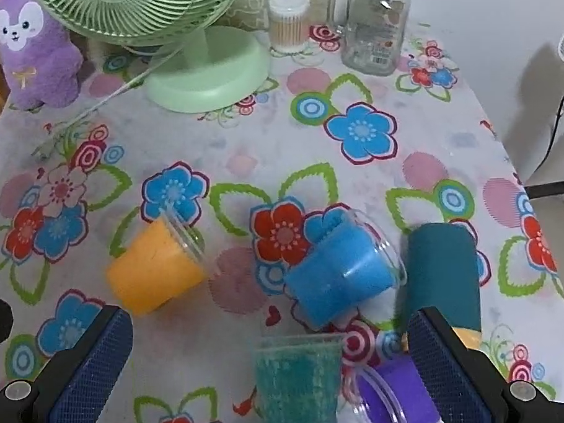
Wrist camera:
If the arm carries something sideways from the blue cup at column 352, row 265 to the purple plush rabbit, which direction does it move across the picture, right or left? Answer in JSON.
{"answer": "left"}
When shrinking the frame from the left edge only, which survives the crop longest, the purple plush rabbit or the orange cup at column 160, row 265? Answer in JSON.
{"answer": "the orange cup"}
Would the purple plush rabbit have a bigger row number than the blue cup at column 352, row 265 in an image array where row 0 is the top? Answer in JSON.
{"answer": "no"}
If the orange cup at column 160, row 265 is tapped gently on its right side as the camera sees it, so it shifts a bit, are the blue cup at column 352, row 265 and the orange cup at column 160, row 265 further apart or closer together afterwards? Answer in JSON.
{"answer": "further apart"}
